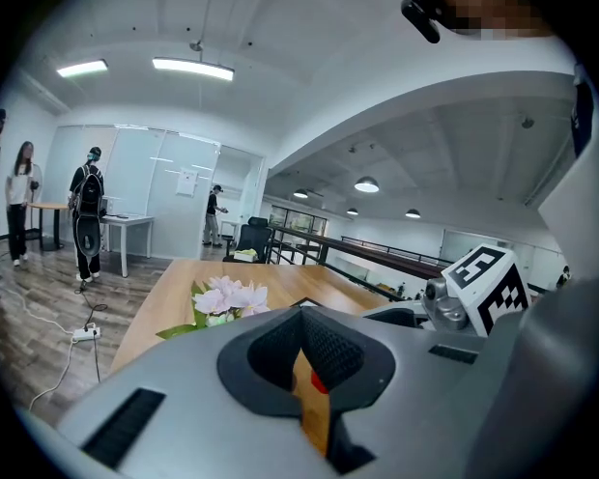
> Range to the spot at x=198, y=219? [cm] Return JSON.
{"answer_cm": 241}
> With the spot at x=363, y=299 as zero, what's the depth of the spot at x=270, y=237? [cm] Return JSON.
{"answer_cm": 169}
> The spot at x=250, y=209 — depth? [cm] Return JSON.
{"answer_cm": 301}
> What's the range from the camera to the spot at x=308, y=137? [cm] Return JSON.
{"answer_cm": 175}
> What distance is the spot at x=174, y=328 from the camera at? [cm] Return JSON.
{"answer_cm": 17}
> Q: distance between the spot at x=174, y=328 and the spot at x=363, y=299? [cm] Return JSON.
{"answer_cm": 74}
